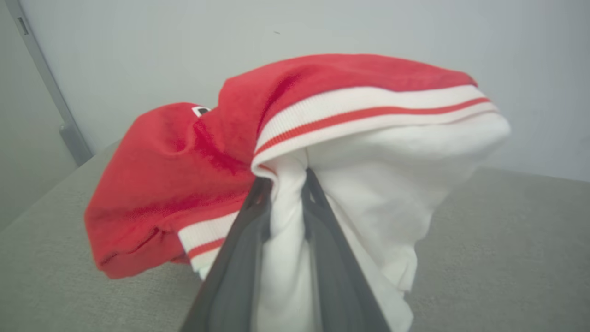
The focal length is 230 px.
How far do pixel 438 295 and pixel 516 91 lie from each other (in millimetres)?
566

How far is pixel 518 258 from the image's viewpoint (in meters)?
0.258

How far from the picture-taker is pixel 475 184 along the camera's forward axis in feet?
1.222

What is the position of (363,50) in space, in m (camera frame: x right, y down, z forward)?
(0.154, -0.239, 0.488)

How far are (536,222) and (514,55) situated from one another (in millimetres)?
379

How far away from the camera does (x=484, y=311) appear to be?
20.8 centimetres

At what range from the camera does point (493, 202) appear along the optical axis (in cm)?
33.7

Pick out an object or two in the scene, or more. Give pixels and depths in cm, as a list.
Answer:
- grey vertical rail (51, 91): 58.5 cm

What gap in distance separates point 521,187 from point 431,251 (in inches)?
10.91

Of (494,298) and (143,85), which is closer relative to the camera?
(494,298)

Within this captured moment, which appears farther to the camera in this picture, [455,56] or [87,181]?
[455,56]

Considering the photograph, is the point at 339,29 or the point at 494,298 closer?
the point at 494,298

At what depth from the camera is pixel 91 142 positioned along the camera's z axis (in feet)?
2.339

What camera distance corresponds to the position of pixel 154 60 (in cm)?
54.2

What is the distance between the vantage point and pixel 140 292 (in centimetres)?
20.4

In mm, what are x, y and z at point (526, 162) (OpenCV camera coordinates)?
(673, 9, 614)

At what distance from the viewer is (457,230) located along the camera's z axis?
28.5 cm

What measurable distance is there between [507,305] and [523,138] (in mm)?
575
